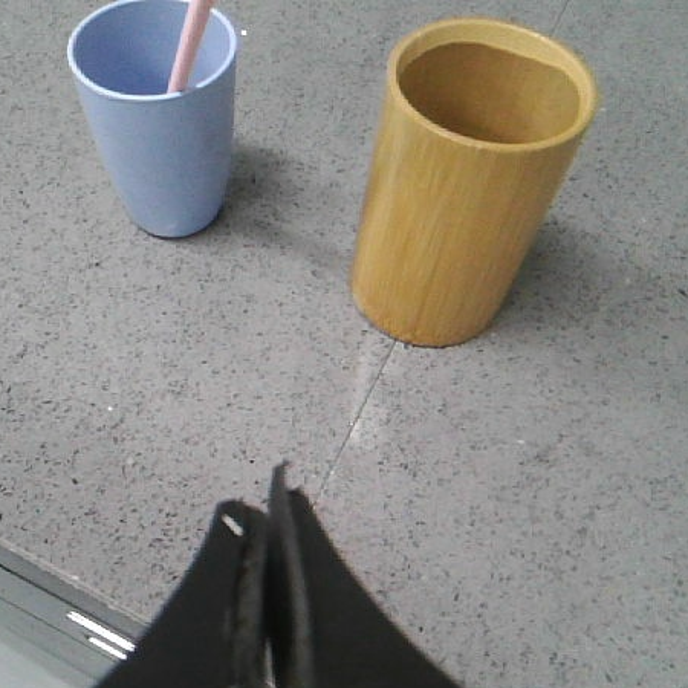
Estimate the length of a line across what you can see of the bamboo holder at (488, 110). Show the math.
Physical size ~ 7.5 cm
Opposite edges: (377, 142), (539, 220)
Size in the image = sqrt((539 - 377)**2 + (220 - 142)**2) = 180 px
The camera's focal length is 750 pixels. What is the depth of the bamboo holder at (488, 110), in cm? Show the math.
Distance from the camera = focal length * physical size / size in the image = 750 * 7.5 / 180 = 31.2 cm
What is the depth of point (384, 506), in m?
0.337
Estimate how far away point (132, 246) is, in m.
0.422
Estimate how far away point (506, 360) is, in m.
0.379
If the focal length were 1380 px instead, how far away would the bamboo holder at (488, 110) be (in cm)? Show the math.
Distance from the camera = focal length * physical size / size in the image = 1380 * 7.5 / 180 = 57.5 cm
